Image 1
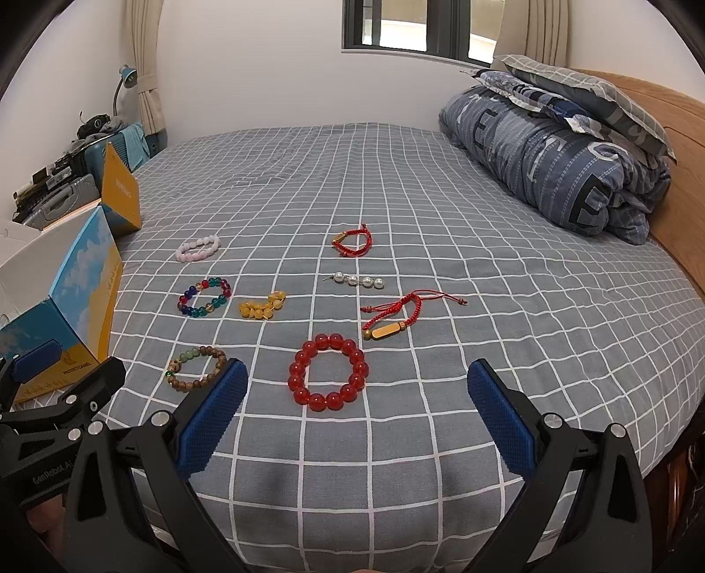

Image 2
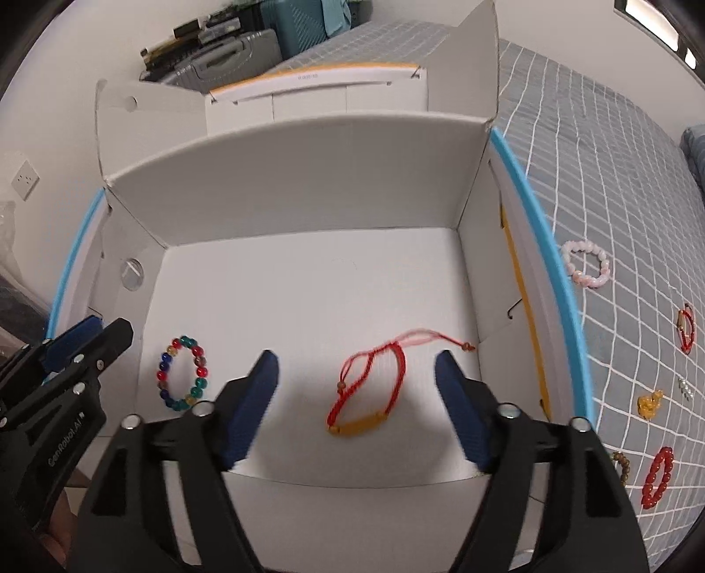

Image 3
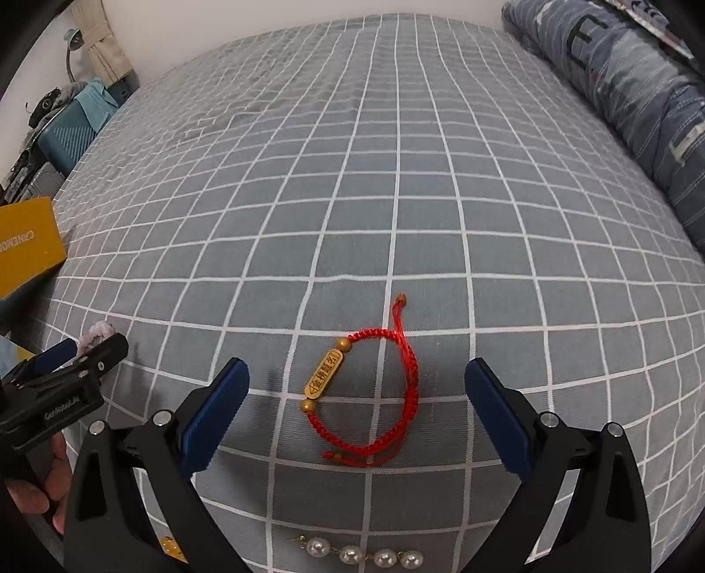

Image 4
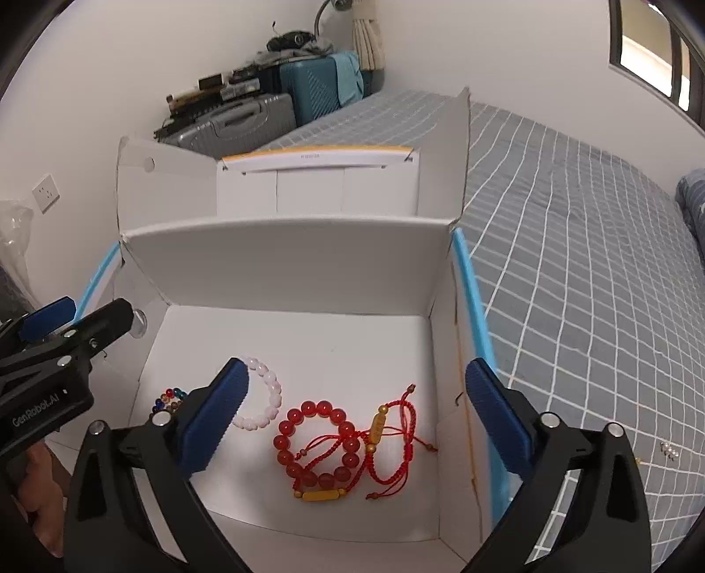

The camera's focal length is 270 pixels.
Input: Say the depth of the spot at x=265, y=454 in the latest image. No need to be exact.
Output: about 7 inches
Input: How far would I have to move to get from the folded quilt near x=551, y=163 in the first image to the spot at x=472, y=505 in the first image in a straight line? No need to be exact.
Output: about 26 inches
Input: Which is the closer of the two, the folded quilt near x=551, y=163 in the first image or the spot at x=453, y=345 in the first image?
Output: the spot at x=453, y=345 in the first image
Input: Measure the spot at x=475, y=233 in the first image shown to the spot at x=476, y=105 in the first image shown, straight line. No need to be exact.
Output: about 27 inches
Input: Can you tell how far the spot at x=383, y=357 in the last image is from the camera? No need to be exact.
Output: about 10 inches
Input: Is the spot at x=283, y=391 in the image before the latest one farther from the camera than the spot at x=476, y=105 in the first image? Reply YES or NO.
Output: NO
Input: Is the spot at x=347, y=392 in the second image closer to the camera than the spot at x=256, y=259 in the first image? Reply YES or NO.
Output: YES
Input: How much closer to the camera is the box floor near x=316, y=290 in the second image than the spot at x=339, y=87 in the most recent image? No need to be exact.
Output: 25 inches
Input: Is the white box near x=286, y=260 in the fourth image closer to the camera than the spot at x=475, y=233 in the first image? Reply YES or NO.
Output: YES
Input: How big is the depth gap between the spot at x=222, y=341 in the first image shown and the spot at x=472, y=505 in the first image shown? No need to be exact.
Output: about 4 inches
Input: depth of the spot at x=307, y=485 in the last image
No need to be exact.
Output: about 7 inches
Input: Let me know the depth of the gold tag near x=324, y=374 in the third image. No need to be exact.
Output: about 5 inches
